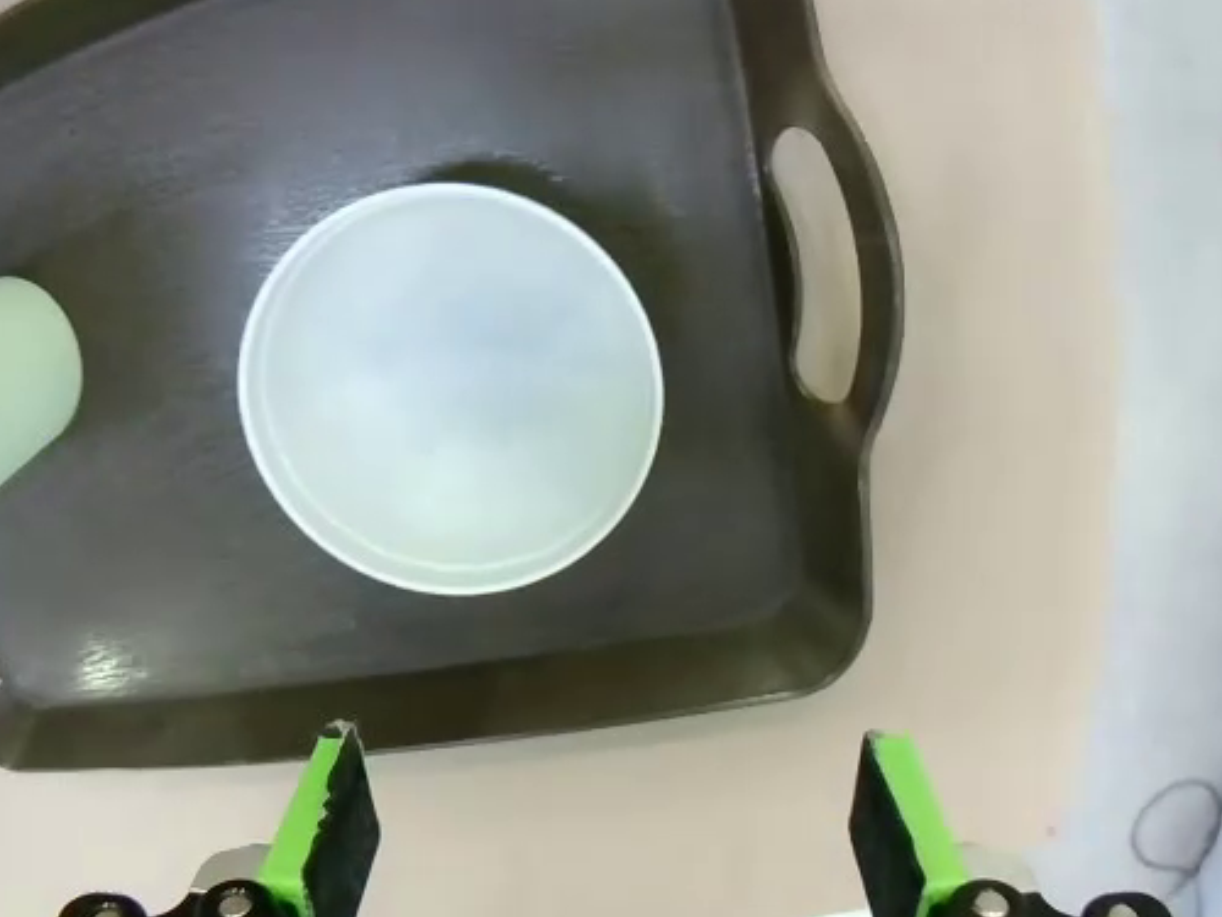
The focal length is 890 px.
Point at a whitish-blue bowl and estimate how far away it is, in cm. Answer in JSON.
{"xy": [450, 387], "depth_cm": 27.4}
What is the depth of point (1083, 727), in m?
0.35
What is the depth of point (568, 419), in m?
0.28
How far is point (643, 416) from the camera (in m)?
0.23
